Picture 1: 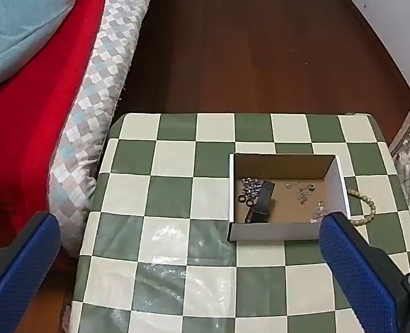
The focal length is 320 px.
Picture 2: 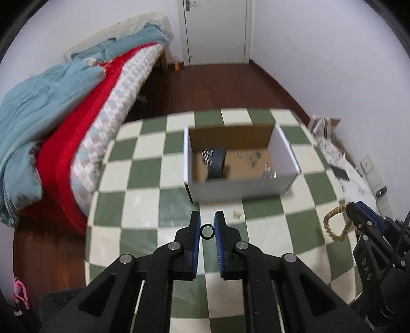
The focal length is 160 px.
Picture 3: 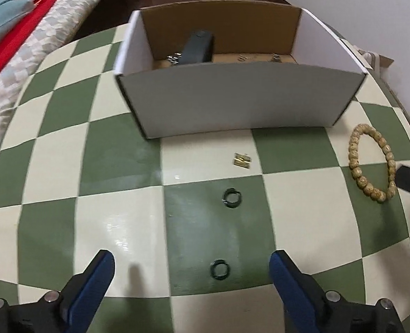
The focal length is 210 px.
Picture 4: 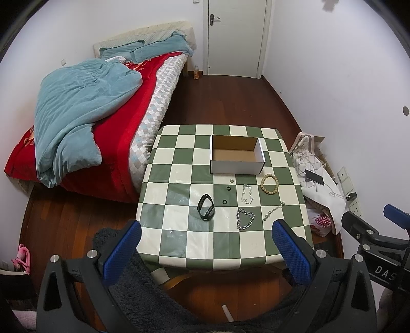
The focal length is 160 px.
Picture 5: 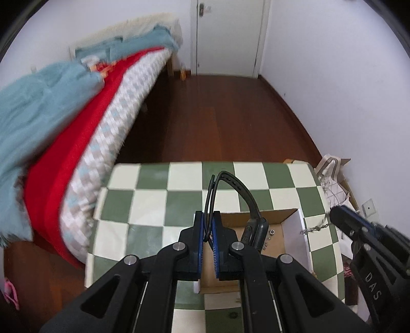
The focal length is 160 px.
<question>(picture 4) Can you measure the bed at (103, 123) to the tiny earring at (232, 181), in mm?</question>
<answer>About 675 mm.</answer>
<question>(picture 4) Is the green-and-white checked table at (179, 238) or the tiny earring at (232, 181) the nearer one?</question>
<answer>The green-and-white checked table.</answer>
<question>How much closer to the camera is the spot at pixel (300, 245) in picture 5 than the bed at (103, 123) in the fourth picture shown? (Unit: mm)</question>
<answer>420 mm.</answer>
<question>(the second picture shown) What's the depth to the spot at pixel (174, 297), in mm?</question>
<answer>About 188 mm.</answer>
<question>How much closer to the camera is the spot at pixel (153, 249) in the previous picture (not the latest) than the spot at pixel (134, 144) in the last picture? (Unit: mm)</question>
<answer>623 mm.</answer>
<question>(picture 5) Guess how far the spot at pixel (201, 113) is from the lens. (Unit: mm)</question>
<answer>About 1258 mm.</answer>
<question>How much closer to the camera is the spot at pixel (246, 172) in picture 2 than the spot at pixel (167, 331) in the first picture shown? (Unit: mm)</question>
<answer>105 mm.</answer>
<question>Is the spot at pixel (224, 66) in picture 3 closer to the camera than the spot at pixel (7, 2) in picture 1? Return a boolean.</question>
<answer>True</answer>
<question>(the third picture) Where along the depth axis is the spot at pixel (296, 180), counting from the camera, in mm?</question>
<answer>About 158 mm.</answer>
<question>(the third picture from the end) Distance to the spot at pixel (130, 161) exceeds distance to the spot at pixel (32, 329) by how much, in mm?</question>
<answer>About 128 mm.</answer>
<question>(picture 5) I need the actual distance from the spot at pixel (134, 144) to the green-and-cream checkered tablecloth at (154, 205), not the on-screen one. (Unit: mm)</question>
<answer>About 860 mm.</answer>
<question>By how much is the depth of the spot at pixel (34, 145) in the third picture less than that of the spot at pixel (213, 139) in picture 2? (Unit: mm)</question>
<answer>127 mm.</answer>
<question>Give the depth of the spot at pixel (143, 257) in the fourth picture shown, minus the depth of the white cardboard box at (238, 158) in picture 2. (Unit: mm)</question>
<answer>54 mm.</answer>
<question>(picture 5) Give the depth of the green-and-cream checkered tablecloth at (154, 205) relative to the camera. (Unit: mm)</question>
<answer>About 310 mm.</answer>
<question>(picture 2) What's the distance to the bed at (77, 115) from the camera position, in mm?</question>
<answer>About 414 mm.</answer>
